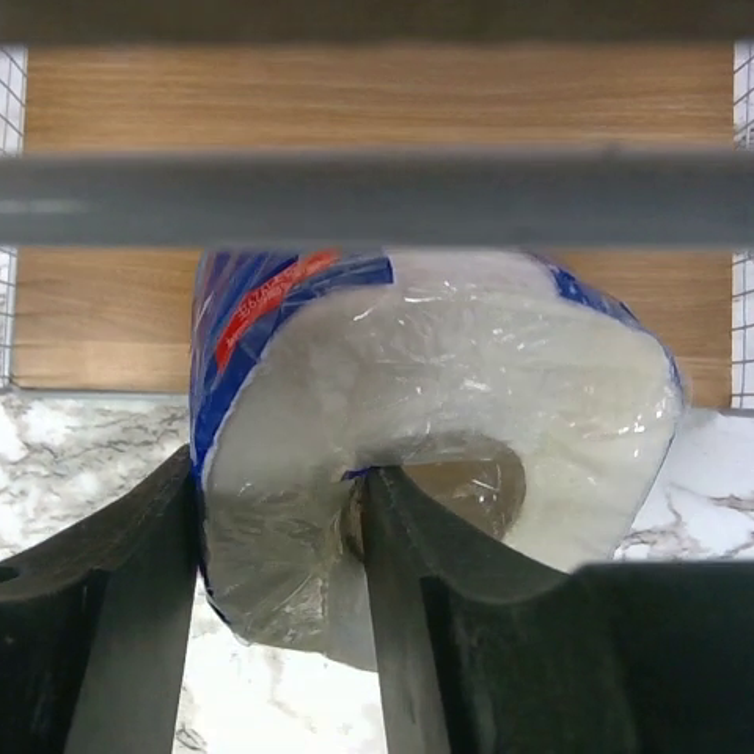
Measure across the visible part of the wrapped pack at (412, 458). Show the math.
Physical size ≈ 9.4 cm
Opposite edges: (191, 461), (665, 456)
Size in the image = √((665 - 191)² + (461 - 456)²) = 474 px
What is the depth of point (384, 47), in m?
0.250
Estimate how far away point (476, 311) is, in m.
0.102
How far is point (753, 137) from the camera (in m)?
0.254
